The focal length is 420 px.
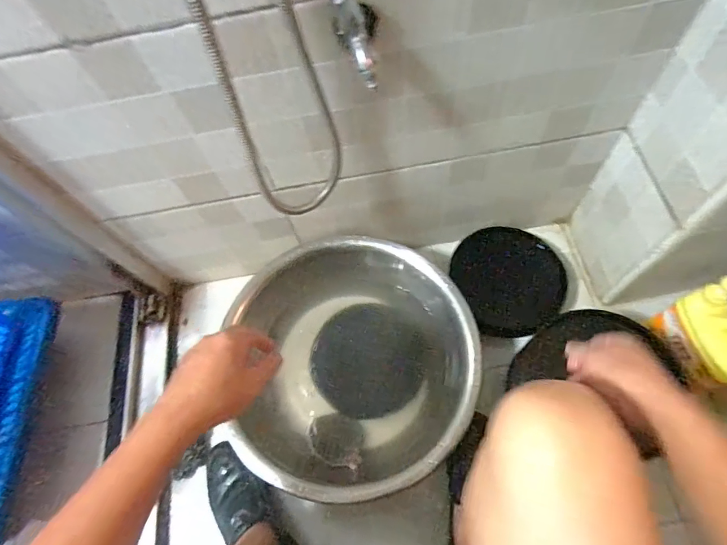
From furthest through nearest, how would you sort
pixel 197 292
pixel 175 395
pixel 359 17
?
pixel 197 292 > pixel 359 17 > pixel 175 395

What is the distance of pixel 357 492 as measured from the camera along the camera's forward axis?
0.69 metres

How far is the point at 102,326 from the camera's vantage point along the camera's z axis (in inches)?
37.47

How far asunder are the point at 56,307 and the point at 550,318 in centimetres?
96.7

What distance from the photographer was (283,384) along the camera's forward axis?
0.83m

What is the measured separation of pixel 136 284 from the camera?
859mm

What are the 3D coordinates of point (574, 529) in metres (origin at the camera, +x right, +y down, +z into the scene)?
(0.164, 0.200, 0.327)

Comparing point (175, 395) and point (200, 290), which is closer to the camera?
point (175, 395)

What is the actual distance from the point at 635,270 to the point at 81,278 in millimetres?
1079

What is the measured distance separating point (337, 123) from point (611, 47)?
373mm

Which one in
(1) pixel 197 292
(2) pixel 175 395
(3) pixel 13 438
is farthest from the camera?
(1) pixel 197 292

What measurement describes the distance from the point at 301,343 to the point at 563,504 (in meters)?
0.59

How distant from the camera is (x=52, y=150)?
0.64 meters

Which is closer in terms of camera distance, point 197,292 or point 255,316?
point 255,316

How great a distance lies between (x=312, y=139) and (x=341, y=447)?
1.779 feet

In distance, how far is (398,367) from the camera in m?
0.81

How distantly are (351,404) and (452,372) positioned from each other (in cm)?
20.2

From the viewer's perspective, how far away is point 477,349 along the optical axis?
0.72 m

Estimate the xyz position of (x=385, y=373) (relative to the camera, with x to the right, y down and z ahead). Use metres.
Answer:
(0.043, 0.194, 0.811)

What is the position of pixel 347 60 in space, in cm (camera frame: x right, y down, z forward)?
(-1.9, -25.2, 50.0)

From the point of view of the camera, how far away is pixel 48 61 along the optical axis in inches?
22.41

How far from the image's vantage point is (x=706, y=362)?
675 mm

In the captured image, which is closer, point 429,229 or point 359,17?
point 359,17
